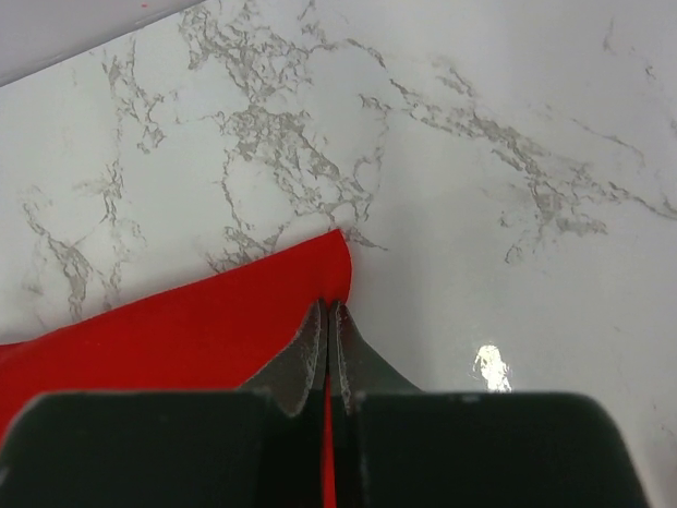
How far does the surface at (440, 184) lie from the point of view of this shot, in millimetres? 149mm
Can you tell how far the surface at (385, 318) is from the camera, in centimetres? 15.2cm
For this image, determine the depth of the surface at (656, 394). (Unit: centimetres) 13.7cm
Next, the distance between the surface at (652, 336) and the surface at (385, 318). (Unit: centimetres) 8.6cm
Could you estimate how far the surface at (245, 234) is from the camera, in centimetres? 16.1cm
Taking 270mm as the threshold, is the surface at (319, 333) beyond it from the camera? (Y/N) N
